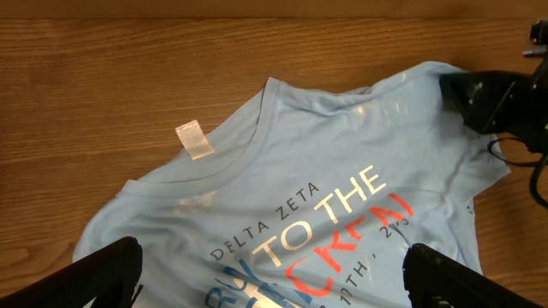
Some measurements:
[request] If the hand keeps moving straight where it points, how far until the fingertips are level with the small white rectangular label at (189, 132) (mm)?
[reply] 232 mm
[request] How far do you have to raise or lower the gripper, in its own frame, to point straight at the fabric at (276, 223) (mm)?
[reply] Down by 139 mm
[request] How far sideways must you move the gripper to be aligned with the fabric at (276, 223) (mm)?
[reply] Right by 3 mm
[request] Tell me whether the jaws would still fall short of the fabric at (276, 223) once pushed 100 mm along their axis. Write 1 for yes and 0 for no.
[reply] 1
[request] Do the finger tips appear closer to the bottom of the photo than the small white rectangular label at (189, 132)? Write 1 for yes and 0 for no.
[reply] 1
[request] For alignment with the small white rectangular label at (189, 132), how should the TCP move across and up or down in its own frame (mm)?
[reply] Left by 99 mm and down by 47 mm
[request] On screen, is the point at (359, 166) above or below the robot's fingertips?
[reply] Above
